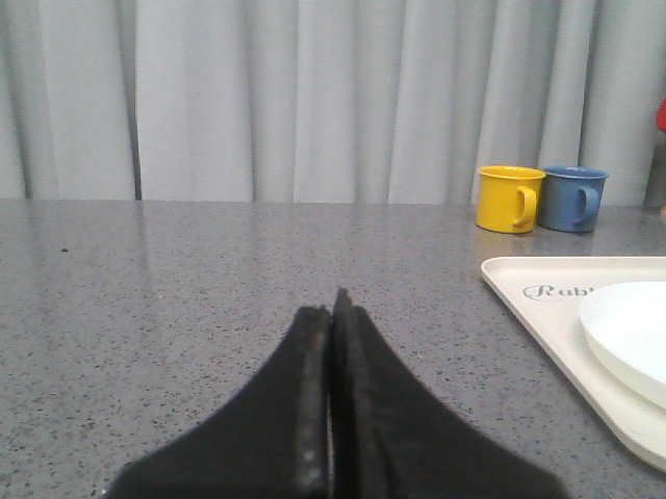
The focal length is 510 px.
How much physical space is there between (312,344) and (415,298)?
0.325 metres

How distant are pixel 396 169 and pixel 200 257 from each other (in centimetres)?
33.4

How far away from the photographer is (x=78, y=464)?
23.5 cm

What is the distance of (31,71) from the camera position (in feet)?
2.217

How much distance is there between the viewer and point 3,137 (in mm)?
685

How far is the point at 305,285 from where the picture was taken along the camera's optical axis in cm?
43.7

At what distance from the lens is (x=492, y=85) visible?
2.310 feet

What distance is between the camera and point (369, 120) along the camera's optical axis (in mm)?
716

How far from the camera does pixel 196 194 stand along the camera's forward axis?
0.716 meters

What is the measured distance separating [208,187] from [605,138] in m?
0.562

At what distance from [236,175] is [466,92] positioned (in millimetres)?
342

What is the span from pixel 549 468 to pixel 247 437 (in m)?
0.221

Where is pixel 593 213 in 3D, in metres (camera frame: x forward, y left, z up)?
(0.597, -0.302, 0.015)

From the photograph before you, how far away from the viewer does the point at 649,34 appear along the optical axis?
2.227ft

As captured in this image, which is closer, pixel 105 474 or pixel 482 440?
pixel 482 440

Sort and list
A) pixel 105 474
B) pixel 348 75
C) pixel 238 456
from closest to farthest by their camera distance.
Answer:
pixel 238 456 < pixel 105 474 < pixel 348 75

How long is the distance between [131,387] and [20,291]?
191mm

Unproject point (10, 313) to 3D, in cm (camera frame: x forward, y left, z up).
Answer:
(37.8, 23.7, -6.4)

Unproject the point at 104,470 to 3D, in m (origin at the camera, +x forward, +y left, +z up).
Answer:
(0.231, 0.103, -0.109)

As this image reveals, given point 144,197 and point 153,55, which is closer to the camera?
point 153,55

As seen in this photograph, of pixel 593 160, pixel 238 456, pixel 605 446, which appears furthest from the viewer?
pixel 593 160

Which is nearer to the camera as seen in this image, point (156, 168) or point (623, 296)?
point (623, 296)

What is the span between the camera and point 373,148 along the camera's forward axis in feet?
2.386
